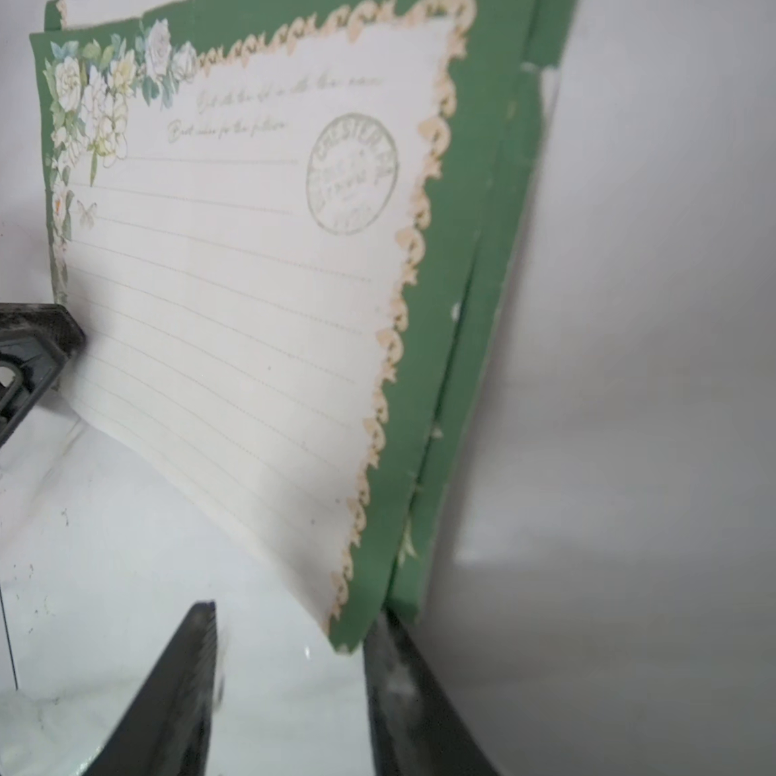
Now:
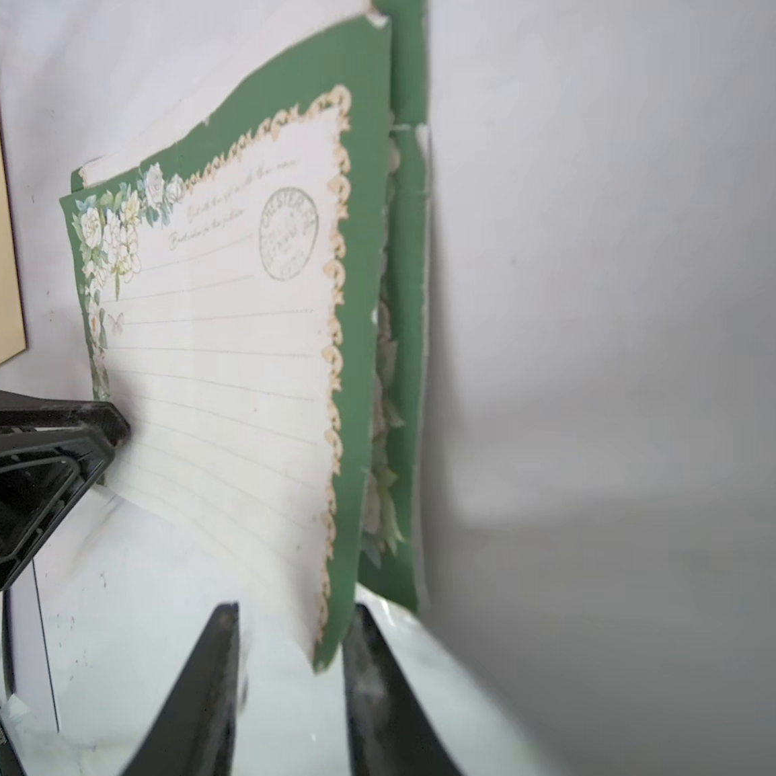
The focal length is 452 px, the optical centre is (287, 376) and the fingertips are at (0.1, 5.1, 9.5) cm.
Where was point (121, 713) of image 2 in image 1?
[86, 659]
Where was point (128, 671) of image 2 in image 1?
[93, 613]
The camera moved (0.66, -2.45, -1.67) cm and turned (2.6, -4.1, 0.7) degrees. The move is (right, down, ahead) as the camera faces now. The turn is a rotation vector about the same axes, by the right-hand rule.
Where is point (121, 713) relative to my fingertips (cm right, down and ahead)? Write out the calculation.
Match in image 1: (86, 659)
Lens distortion: small, but non-square pixels can throw off triangulation
Depth by eye ≈ 22.7 cm
Right of the camera ≈ -8.4 cm
Down from the camera ≈ 15.8 cm
Offset = (right, down, depth) − fingertips = (-8.4, 15.8, 22.7) − (0.1, 5.1, 9.5) = (-8.5, 10.7, 13.2) cm
Between the fingers? no
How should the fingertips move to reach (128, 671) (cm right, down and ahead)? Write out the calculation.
Match in image 1: (93, 613)
Lens distortion: small, but non-square pixels can throw off triangulation
Depth by eye ≈ 21.6 cm
Right of the camera ≈ -7.6 cm
Down from the camera ≈ 13.2 cm
Offset = (right, down, depth) − fingertips = (-7.6, 13.2, 21.6) − (0.1, 5.1, 9.5) = (-7.7, 8.1, 12.1) cm
Between the fingers? no
